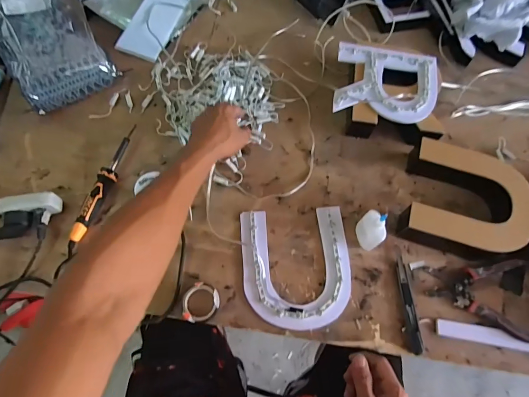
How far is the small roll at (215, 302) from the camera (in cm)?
48.3
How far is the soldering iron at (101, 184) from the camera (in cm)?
54.3
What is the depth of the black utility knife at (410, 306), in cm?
50.2
